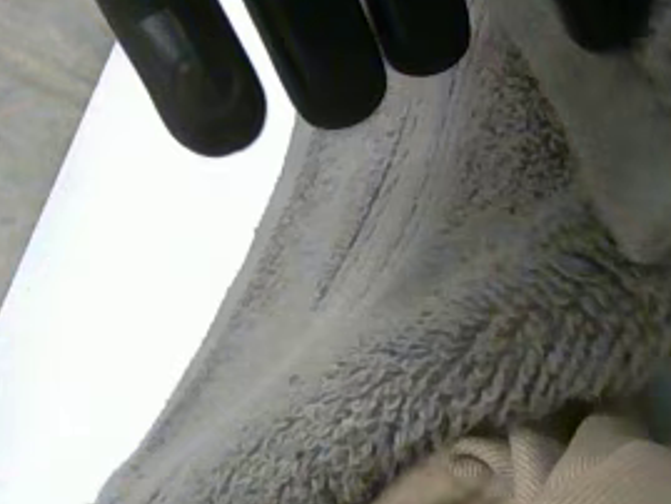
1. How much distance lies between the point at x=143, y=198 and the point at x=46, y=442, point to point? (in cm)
9.7 cm
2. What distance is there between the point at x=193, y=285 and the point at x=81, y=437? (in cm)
7.5 cm
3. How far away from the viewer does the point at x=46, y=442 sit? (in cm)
38.7 cm
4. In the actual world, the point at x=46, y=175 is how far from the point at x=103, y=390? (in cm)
27.1 cm
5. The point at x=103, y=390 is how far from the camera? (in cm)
35.2 cm
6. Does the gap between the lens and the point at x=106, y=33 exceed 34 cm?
yes
